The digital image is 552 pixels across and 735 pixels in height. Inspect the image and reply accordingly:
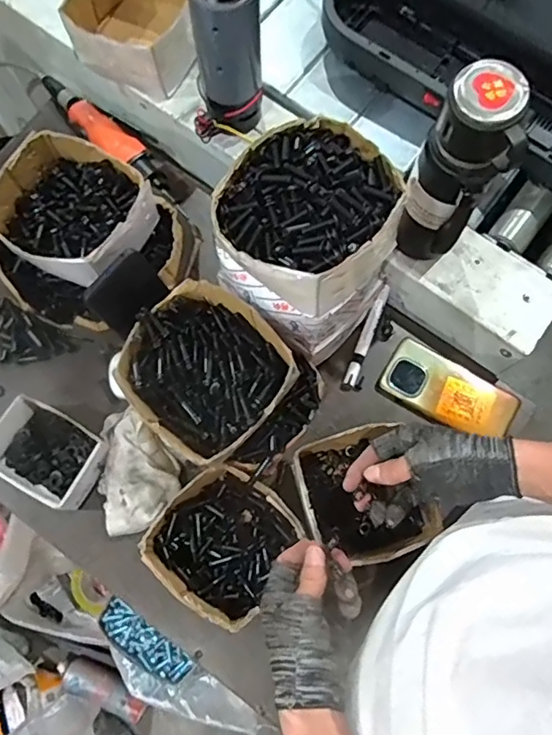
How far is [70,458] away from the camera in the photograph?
2.130 feet

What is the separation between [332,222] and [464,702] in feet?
1.188

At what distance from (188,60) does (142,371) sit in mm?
418

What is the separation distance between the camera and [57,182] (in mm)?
646

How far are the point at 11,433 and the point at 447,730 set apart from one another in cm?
54.3

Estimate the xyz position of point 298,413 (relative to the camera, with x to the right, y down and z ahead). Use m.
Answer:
(0.025, 0.051, 0.609)

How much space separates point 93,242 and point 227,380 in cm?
22.4

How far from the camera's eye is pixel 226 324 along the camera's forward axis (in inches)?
22.86

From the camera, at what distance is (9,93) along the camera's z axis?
3.588ft

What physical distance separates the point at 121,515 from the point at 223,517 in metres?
0.115

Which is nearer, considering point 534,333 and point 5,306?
point 534,333

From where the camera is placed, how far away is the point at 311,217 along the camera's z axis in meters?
0.475

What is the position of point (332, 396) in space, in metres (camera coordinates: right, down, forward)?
(0.071, 0.037, 0.682)

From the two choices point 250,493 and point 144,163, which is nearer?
point 250,493

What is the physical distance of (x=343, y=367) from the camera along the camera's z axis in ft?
2.270

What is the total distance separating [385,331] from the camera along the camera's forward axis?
2.306ft

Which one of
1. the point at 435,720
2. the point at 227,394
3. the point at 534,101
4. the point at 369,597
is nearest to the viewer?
the point at 435,720

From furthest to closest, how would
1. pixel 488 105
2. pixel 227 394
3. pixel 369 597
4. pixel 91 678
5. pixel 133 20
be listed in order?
pixel 91 678 → pixel 133 20 → pixel 369 597 → pixel 227 394 → pixel 488 105

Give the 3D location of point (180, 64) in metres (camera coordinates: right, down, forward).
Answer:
(-0.121, -0.386, 0.706)

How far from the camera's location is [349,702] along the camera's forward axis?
45.4 cm

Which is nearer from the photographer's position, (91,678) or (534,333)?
(534,333)

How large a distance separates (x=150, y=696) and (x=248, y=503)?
1.644 ft

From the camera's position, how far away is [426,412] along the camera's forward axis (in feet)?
2.190
